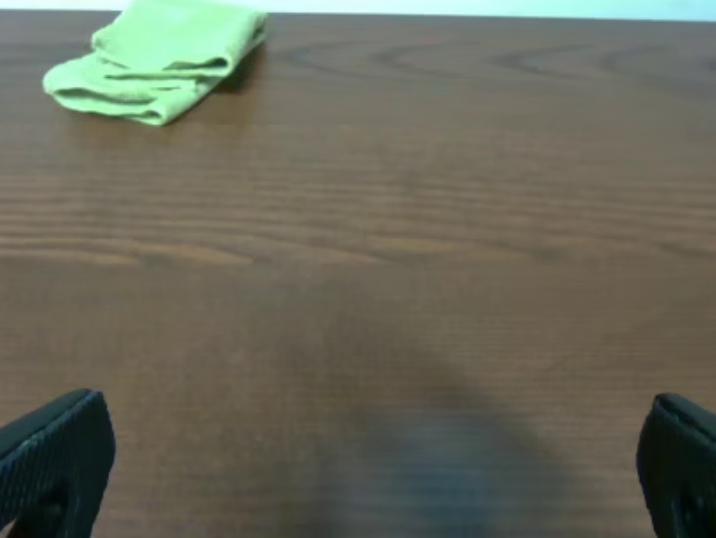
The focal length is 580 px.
**left/right distance from the fingertips to the cloth located at column 175, row 45
Measure in m. Reply in plain English.**
Laterally, the cloth located at column 175, row 45 lies away from the gripper tips by 0.154 m left.

**With 0.16 m more along my pointing direction, would I still be short of the cloth located at column 175, row 45? Reply YES or NO.**
YES.

